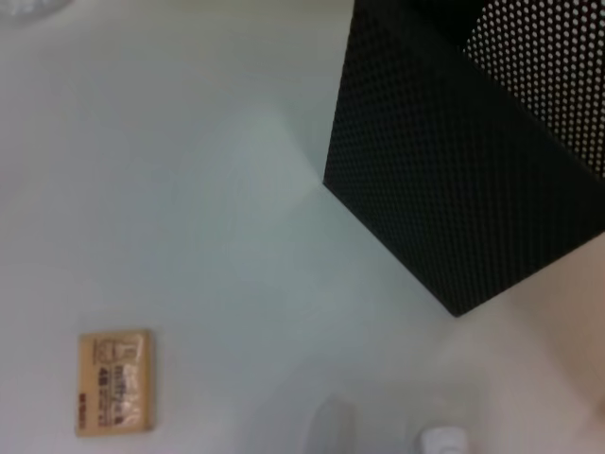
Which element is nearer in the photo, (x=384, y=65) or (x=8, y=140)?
(x=384, y=65)

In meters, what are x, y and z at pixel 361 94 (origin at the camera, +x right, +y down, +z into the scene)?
(0.014, -0.036, 0.153)

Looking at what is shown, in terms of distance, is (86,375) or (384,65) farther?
(86,375)

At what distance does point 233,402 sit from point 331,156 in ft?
0.293

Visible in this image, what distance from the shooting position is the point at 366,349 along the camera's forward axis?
7.89 inches

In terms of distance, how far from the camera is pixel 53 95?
224mm

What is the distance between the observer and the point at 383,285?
208 millimetres

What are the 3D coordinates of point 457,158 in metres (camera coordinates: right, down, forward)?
(0.035, -0.017, 0.137)

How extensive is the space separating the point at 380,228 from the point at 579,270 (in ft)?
0.253

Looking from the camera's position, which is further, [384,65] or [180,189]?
[180,189]

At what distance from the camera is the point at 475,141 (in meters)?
0.127

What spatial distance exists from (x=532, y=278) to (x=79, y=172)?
0.172 m

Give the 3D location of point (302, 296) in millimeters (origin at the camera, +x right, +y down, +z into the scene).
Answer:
(-2, 24, 205)

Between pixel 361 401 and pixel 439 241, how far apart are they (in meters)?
0.062

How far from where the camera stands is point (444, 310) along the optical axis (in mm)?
207

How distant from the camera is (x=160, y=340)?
197mm

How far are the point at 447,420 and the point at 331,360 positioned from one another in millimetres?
44

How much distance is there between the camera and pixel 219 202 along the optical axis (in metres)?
0.214

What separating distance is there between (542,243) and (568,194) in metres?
0.021

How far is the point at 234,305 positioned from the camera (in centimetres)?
20.2

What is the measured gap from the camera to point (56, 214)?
20.9 centimetres
